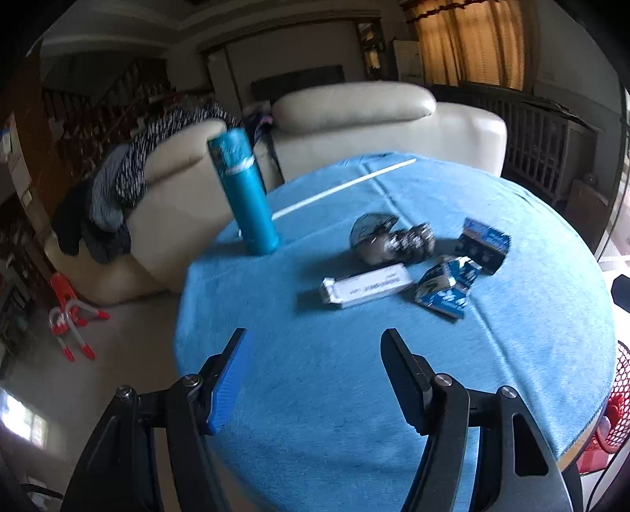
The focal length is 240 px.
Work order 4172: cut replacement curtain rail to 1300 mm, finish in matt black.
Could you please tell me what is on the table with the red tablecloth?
The tablecloth is actually blue, and on it are a teal cylinder, a slim white box, a small dark blue box and some shiny crumpled items.

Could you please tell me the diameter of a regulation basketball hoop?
A regulation basketball hoop is 18 inches, or about 46 cm, in diameter.

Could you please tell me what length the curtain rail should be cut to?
The curtain rail should be cut to 1300 mm.

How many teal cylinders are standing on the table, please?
There is one teal cylinder on the table.

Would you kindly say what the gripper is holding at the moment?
Nothing; it's empty.

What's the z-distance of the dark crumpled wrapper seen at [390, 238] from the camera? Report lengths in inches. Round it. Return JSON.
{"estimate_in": 13}

